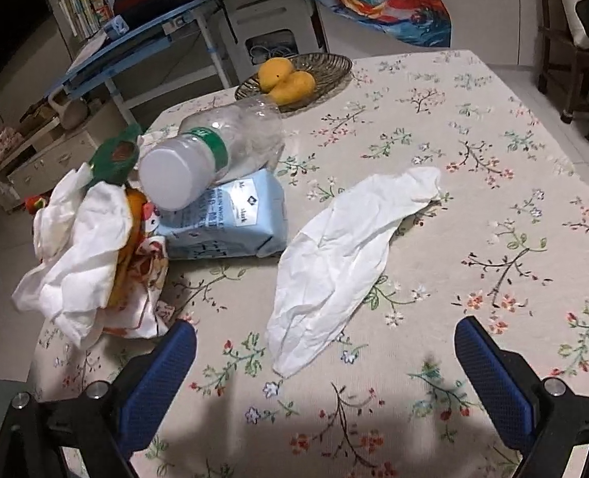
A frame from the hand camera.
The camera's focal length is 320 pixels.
point (x=75, y=137) depth value: 125 cm
camera range to point (x=180, y=427): 15 cm
which farther point (x=369, y=147) or point (x=338, y=362): point (x=369, y=147)
